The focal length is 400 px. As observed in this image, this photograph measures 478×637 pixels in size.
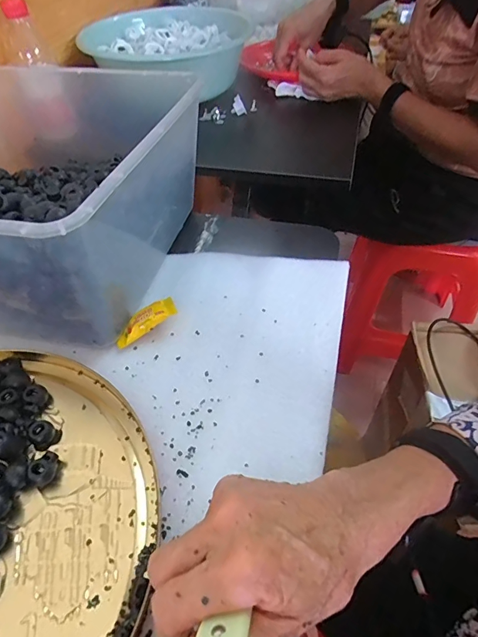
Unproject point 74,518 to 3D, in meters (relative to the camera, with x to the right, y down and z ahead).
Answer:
(-0.107, 0.130, 0.263)

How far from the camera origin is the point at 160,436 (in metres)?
0.300

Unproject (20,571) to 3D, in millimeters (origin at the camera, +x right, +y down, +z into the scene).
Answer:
(-132, 153, 245)

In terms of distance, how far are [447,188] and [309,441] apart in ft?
2.125

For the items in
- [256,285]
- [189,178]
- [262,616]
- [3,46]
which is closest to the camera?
[262,616]

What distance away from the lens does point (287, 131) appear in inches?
30.78

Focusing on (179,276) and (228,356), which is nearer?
(228,356)

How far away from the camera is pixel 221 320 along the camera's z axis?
0.366 m

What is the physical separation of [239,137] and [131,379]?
554 millimetres

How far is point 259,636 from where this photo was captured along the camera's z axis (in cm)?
18.6

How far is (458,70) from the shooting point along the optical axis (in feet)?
2.021

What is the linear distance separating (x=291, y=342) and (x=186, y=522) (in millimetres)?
160

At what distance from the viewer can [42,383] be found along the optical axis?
1.098ft

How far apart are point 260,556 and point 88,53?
78.9 centimetres

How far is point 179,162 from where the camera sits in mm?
414

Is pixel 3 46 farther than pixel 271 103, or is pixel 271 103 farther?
pixel 271 103

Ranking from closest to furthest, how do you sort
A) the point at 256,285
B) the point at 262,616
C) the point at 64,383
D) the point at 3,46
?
1. the point at 262,616
2. the point at 64,383
3. the point at 256,285
4. the point at 3,46

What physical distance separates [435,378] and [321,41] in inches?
26.87

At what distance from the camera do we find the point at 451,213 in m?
0.770

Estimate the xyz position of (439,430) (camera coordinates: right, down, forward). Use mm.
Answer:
(145, 81, 291)

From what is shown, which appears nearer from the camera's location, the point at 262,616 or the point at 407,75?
the point at 262,616

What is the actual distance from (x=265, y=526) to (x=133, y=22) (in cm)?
90.0

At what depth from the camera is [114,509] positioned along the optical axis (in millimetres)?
265
